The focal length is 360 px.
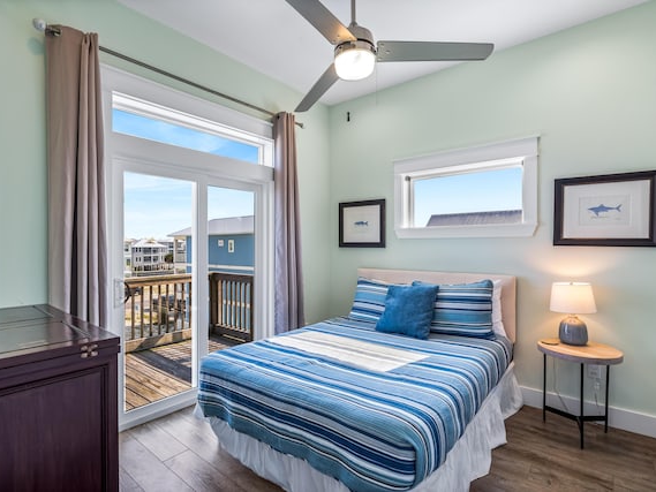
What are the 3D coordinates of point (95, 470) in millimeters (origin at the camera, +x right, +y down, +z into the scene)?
(-866, 835, 1301)

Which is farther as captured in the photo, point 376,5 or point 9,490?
point 376,5

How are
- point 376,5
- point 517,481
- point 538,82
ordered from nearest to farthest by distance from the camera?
1. point 517,481
2. point 376,5
3. point 538,82

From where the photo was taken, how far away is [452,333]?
2896 mm

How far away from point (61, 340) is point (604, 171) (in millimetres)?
3505

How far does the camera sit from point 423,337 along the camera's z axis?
9.10 feet

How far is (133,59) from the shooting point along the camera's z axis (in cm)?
254

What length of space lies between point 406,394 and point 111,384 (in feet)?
4.26

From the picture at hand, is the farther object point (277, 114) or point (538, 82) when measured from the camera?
point (277, 114)

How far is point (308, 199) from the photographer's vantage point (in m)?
4.06

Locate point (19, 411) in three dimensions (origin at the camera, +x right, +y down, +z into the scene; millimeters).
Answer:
(-1013, 544, 1142)

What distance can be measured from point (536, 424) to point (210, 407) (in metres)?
2.40

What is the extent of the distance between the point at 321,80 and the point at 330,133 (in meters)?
2.10

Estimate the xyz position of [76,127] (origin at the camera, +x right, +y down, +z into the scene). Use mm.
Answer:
(-1578, -745, 2195)

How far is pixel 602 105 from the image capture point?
2.72 m

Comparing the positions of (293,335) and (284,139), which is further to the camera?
(284,139)

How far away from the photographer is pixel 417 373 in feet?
6.63

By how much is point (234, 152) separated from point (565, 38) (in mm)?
2926

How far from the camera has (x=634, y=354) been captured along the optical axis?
8.63 ft

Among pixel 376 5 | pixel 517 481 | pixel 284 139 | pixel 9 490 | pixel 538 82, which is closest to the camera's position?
pixel 9 490

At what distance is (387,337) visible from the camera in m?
2.80

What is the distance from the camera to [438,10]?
259 cm

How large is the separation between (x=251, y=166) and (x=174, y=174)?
79 centimetres
